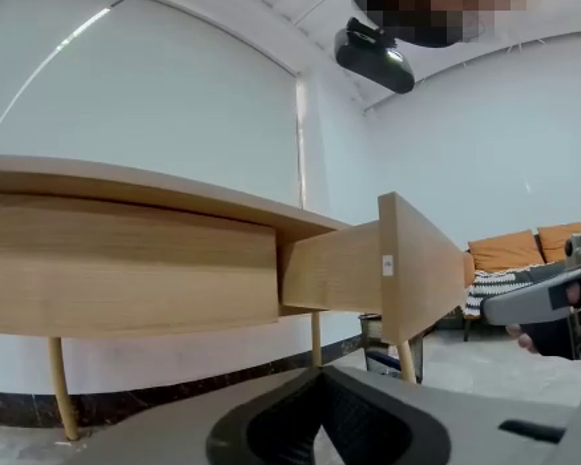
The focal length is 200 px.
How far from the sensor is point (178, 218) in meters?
0.183

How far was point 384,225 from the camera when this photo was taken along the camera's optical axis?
14.3cm

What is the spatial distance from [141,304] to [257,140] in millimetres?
1359

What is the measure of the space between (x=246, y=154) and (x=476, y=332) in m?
1.929

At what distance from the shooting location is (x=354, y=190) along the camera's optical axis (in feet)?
5.158

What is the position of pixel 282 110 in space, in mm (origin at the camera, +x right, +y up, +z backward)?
(-83, 1027, -1606)

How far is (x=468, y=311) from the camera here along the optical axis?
0.773 m

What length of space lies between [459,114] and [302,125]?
1.683 m

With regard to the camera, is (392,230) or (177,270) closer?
(392,230)

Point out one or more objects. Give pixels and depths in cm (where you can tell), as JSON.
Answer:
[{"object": "drawer", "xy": [386, 270], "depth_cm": 13.5}, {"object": "orange sofa", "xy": [527, 250]}]

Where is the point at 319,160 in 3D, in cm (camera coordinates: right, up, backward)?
(20.3, 53.0, -142.8)

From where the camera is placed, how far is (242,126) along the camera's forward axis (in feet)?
4.135

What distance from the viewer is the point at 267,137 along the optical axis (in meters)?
1.394

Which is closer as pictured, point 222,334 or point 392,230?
point 392,230

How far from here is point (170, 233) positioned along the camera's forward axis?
0.176 meters

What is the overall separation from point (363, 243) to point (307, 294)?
84mm

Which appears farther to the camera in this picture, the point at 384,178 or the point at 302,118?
the point at 384,178

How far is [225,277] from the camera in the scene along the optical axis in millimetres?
194
